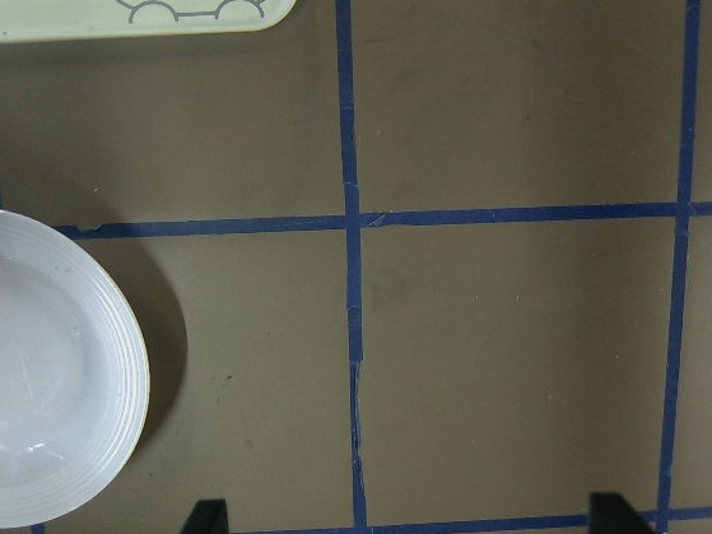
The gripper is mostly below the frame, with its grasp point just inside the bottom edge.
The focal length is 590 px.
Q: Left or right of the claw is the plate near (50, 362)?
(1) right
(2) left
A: 2
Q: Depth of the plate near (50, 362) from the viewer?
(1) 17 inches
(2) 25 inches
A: 1
